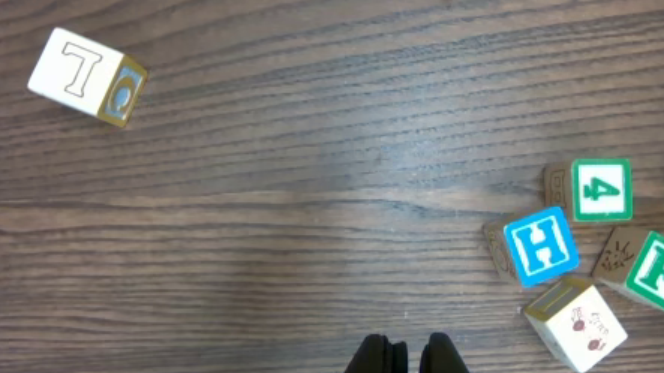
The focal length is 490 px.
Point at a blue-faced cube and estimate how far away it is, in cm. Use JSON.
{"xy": [534, 250], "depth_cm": 22.2}
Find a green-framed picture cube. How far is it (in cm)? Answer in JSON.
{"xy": [648, 268], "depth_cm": 22.9}
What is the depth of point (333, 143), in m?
0.244
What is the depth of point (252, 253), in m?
0.237
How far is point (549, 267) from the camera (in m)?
0.223
